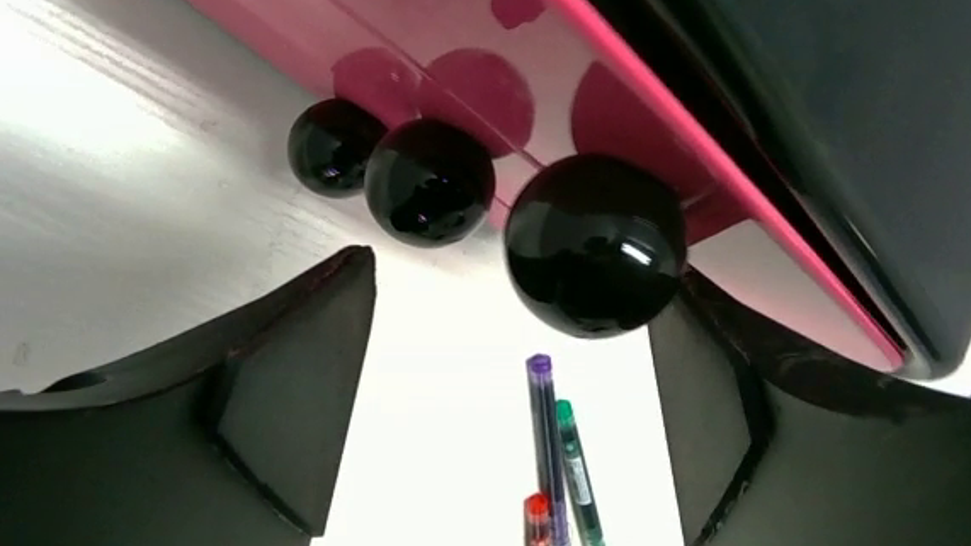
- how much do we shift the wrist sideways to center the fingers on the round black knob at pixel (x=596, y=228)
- 16 millimeters to the right
